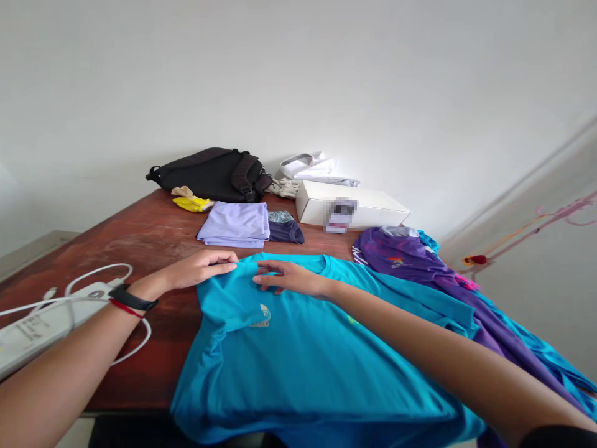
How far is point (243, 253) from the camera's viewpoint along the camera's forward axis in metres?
0.477

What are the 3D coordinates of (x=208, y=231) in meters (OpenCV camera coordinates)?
(-0.237, 0.025, 0.481)

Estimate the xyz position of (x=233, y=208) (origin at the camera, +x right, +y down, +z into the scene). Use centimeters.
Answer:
(-21.2, -6.8, 60.1)

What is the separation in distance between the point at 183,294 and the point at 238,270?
121 millimetres

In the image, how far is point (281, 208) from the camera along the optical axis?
30.61 inches

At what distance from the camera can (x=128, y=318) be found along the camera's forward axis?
0.744 ft

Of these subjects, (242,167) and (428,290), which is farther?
(242,167)

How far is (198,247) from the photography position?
454 mm

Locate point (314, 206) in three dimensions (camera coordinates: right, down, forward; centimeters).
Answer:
(4.8, -7.4, 61.4)

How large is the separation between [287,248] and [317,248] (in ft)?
0.284

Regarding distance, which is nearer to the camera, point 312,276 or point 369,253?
point 312,276

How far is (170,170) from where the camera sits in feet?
2.078

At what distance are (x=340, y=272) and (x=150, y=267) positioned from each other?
0.429 metres

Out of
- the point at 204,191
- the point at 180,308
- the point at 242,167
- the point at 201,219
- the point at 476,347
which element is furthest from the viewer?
the point at 242,167

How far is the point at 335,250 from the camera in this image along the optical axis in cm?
55.8

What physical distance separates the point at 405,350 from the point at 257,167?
802mm

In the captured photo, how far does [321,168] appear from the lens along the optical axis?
90.8 centimetres

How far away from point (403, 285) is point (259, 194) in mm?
523

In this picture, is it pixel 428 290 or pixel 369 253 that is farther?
pixel 369 253

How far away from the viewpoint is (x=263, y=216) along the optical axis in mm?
609

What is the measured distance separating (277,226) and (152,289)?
1.243ft

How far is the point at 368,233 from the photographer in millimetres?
643

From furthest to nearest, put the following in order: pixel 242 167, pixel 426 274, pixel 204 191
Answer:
pixel 242 167, pixel 204 191, pixel 426 274
